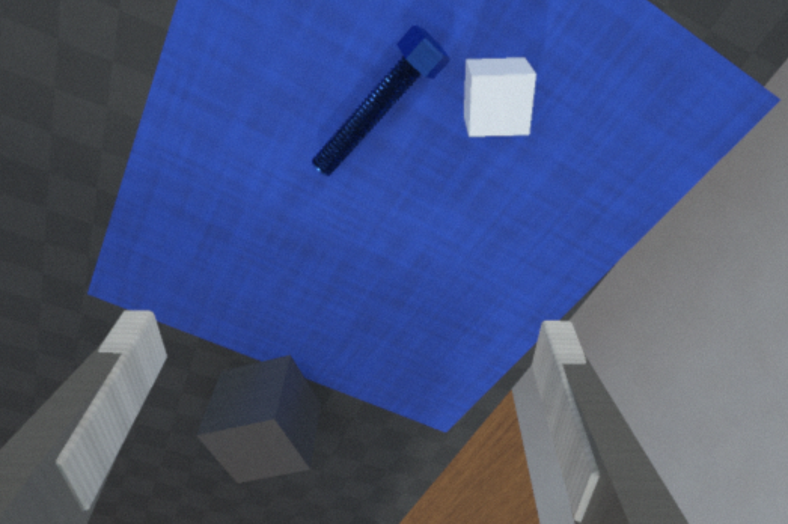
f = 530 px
### Is the bolt @ 383,97 less than 25 centimetres from the gripper's fingertips?
[A] Yes [B] No
A

### Along the gripper's pointing direction, how far is the fingertip plane from the cube @ 499,97?
[A] 12.4 centimetres [B] 19.1 centimetres
A

### Determine the axial distance between the fingertips and the spot at 234,67.
[A] 7.6 centimetres [B] 3.9 centimetres [C] 15.1 centimetres [D] 29.7 centimetres
C

### The cube @ 261,420 — left of the gripper or not?
[A] No [B] Yes
B

